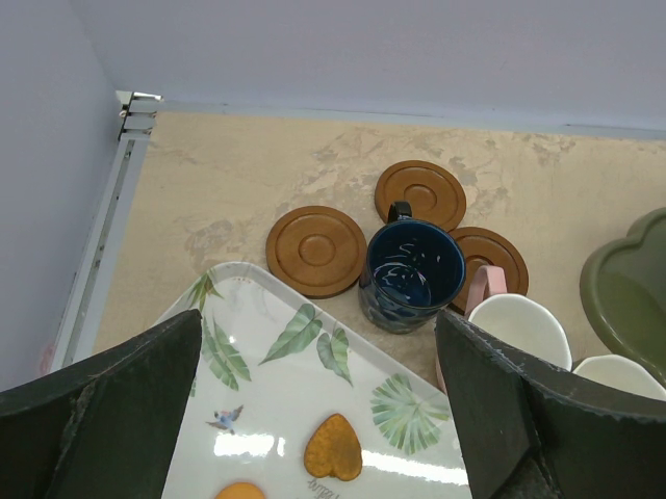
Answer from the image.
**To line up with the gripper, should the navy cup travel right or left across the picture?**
left

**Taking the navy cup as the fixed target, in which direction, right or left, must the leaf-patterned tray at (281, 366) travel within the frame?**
right

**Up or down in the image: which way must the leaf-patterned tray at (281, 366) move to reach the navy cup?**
up

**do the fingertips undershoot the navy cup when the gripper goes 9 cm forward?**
yes

